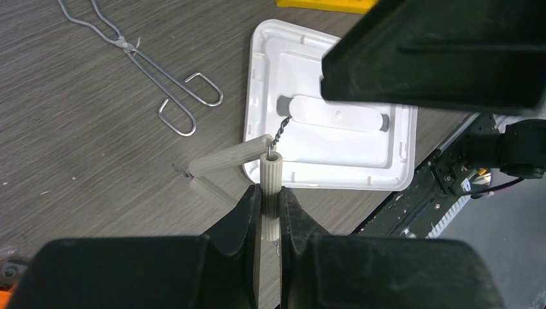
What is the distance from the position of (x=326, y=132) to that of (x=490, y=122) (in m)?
0.38

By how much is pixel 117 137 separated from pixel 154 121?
42 mm

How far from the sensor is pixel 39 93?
0.915 feet

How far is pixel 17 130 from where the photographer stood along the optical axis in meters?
0.27

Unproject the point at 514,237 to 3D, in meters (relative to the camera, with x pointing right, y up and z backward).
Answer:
(0.530, -0.180, -0.604)

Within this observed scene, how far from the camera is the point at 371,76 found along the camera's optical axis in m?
0.12

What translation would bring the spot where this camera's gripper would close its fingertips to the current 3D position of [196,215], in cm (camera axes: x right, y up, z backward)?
(-9.0, -5.6, -19.1)

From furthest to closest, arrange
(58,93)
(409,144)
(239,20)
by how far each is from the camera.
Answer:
(409,144) → (239,20) → (58,93)

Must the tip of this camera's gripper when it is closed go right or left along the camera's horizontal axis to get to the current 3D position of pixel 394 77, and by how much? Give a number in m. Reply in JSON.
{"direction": "right", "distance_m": 0.054}

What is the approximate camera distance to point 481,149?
490 mm

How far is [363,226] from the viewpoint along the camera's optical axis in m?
0.44

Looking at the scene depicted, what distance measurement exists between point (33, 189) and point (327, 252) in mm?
348

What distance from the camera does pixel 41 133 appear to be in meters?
0.28

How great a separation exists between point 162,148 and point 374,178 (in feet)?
1.04

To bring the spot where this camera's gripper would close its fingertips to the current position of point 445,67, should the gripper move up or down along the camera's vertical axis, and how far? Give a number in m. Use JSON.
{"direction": "up", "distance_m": 0.054}

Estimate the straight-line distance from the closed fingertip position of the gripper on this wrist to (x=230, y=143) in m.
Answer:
0.22

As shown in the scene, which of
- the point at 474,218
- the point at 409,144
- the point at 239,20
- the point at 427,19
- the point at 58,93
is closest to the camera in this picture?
the point at 427,19

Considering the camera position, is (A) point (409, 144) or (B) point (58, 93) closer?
(B) point (58, 93)

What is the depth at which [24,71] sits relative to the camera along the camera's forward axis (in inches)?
10.79

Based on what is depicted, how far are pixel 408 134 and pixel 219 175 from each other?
32.2cm

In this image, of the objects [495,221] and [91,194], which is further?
[495,221]

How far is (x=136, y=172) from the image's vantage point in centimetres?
31.4

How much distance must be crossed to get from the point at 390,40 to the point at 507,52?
0.141 ft

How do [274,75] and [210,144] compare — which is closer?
[210,144]

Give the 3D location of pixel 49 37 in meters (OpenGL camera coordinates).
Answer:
(-0.229, 0.121, -0.282)

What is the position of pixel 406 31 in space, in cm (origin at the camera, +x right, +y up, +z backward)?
(5.2, 4.8, -10.8)

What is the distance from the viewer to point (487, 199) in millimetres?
566
